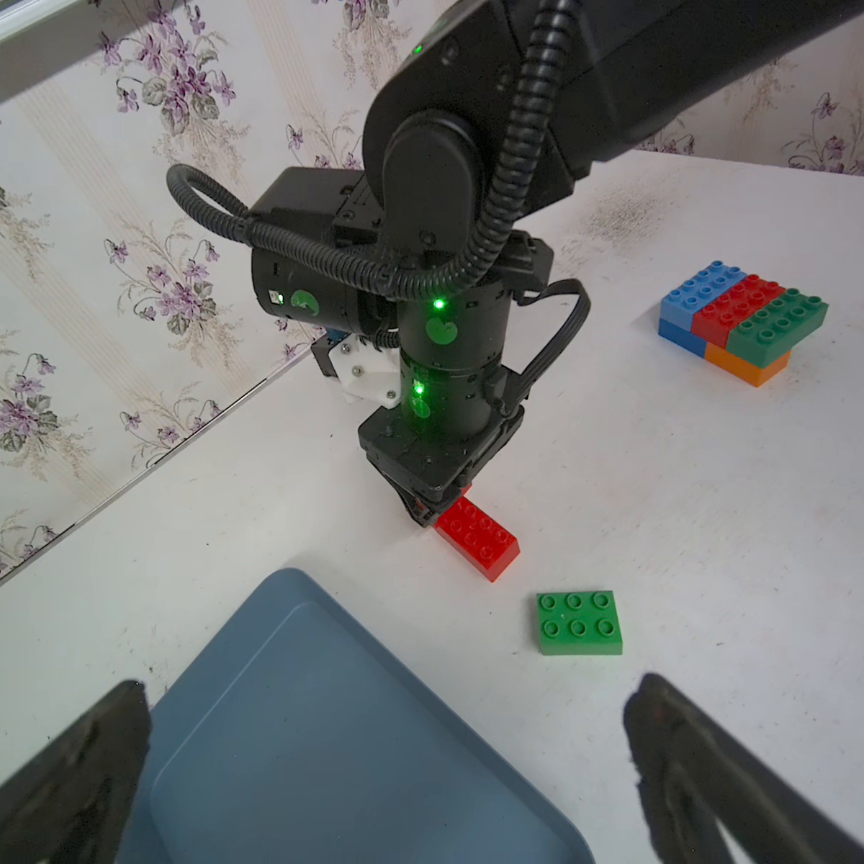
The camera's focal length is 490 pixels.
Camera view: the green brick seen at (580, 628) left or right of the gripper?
right
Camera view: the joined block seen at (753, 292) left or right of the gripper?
right
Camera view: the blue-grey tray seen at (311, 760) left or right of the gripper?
left
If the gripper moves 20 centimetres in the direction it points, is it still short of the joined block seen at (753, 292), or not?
Yep.
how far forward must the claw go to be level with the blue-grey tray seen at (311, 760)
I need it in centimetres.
13.2
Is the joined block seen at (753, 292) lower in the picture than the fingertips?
Nope.
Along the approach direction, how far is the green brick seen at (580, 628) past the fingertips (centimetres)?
15.5
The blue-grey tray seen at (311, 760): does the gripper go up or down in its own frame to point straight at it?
down
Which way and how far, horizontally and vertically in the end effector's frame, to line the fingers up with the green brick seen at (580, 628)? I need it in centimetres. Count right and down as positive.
[11.8, 15.5]
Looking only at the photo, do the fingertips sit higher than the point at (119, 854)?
Yep.
